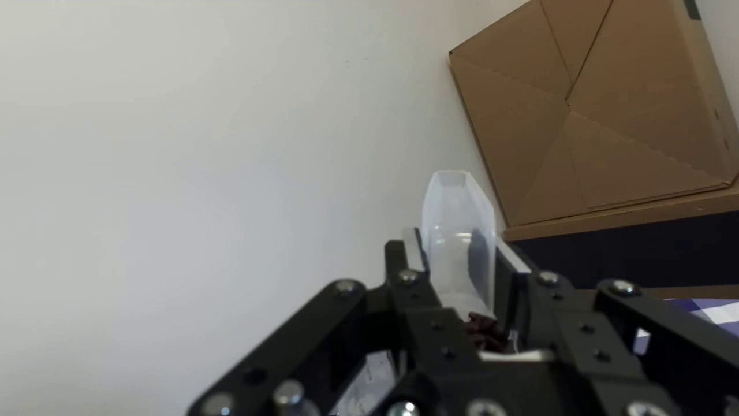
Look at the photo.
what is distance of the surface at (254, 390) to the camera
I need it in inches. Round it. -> 3 in
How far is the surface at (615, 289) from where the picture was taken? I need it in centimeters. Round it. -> 12 cm
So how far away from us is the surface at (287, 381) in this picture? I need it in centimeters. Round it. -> 9 cm
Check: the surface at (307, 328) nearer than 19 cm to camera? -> yep
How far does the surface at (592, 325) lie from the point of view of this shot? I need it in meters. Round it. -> 0.10 m
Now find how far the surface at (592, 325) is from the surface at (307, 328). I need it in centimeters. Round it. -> 7 cm
